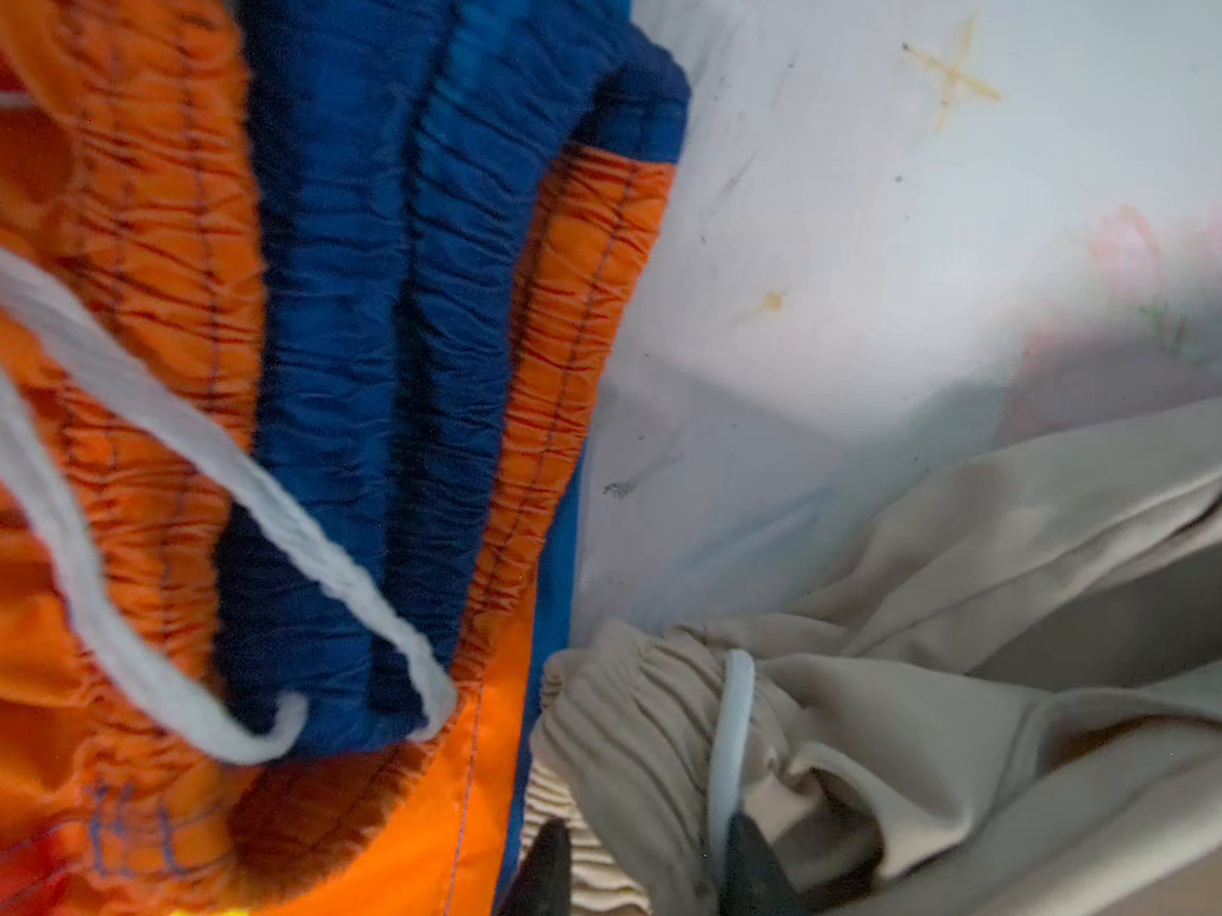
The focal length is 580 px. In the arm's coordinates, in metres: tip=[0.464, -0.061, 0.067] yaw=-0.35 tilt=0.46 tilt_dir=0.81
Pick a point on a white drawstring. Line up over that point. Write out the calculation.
White drawstring: at (146, 676)
Going straight down, the gripper lands at: (639, 837)
Error right in the picture ≈ -0.067 m
Error up in the picture ≈ 0.030 m
Picture right, in the arm's axes = (cos(yaw), sin(yaw)) = (cos(-0.35), sin(-0.35)) = (0.939, -0.343)
Picture up, in the arm's axes = (-sin(yaw), cos(yaw)) = (0.343, 0.939)
Move = error right × picture right + error up × picture up = -0.067 × (0.939, -0.343) + 0.030 × (0.343, 0.939) = (-0.053, 0.051) m
Target = tip + move = (0.464, -0.061) + (-0.053, 0.051) = (0.411, -0.010) m
Distance to move = √((-0.053)² + 0.051²) = 0.074 m
Lined up to begin with (within 0.02 m)? 0.074 ≥ 0.02, so no
